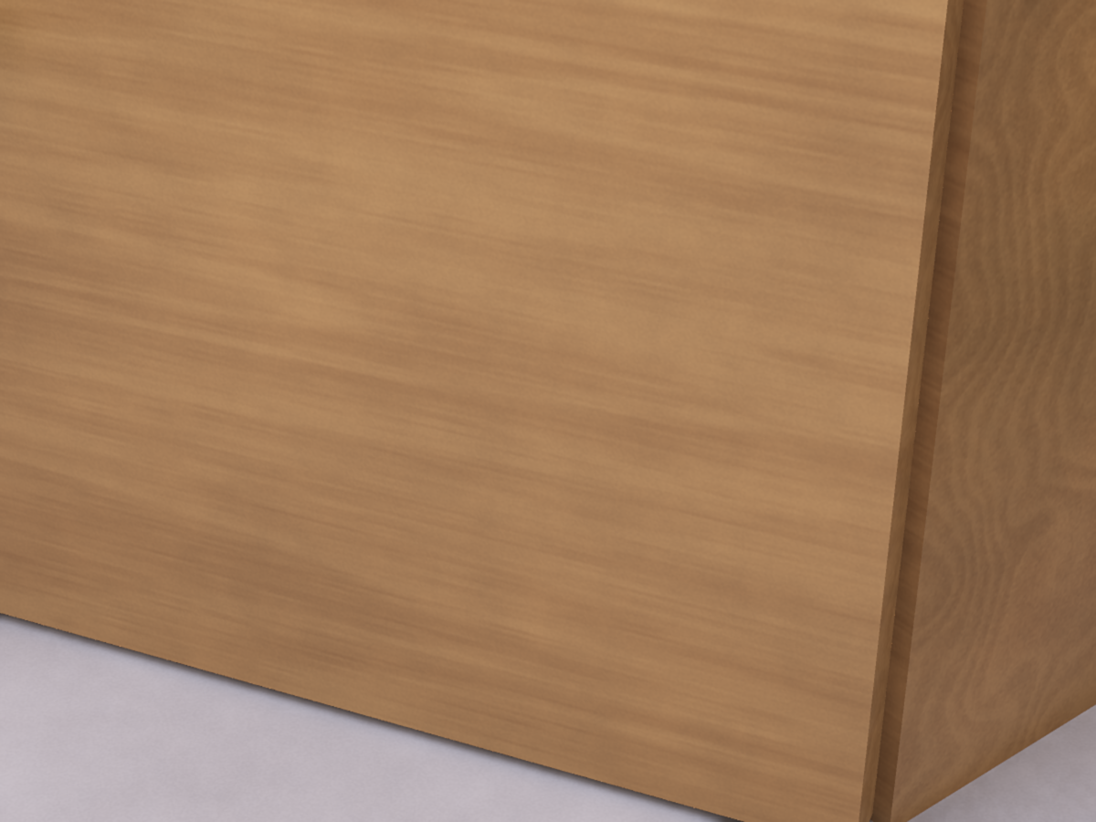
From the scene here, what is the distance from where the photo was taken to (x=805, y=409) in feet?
1.540

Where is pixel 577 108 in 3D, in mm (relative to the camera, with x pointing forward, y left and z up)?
(456, -6, 59)

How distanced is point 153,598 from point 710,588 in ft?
0.486

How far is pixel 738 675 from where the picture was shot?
509 millimetres

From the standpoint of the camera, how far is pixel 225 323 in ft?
1.698

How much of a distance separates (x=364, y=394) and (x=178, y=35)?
8.7 cm

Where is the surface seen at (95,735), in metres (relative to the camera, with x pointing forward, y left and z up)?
(0.557, 0.108, -0.078)

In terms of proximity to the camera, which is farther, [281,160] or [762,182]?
[281,160]

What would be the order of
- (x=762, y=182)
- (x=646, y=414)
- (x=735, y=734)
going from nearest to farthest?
(x=762, y=182), (x=646, y=414), (x=735, y=734)

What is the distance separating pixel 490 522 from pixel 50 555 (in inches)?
4.97

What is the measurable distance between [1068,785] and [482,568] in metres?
0.148

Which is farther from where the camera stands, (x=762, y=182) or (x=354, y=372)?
(x=354, y=372)

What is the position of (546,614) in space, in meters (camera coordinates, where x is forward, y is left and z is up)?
(0.522, 0.000, -0.046)

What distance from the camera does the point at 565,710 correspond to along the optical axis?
21.02 inches

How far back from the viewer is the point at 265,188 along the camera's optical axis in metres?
0.495

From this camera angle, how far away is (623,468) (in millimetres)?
494

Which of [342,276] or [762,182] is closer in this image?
[762,182]

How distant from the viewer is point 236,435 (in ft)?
1.747

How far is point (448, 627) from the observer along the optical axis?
1.758 ft

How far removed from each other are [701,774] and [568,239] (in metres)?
0.133

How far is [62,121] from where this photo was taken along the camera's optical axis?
1.666ft

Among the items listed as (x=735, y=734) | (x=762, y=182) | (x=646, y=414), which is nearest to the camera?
(x=762, y=182)

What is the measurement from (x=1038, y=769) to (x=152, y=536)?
218mm
